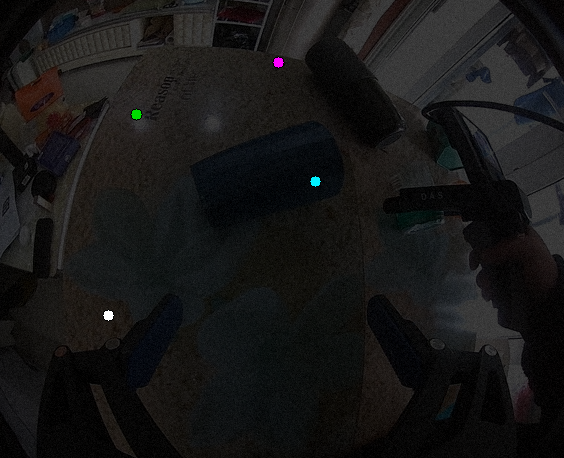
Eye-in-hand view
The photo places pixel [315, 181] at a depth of 17.0 centimeters.
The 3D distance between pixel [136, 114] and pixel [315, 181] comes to 22.5 centimeters.
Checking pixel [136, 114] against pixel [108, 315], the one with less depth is pixel [108, 315].
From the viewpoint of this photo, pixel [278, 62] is 28.3 centimeters away.
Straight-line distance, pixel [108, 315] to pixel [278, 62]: 40.3 centimeters.
